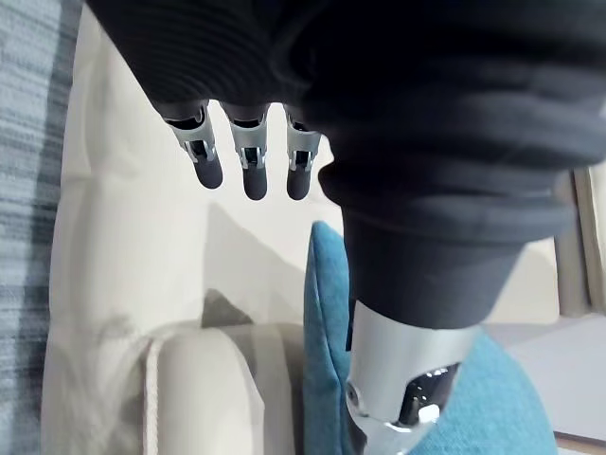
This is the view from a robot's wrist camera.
**Question:** From the spot at (473, 145), how far is the spot at (258, 79), in inches? A rough figure will do. Digits only.
**Answer:** 2

**Question:** Let me know whether the spot at (419, 350) is farther from the camera than 4 in. (Y/N)
**Answer:** N

**Question:** Find the distance between the spot at (353, 232) and the camera. Give it in inches. A rough figure will do. Digits only.
**Answer:** 3

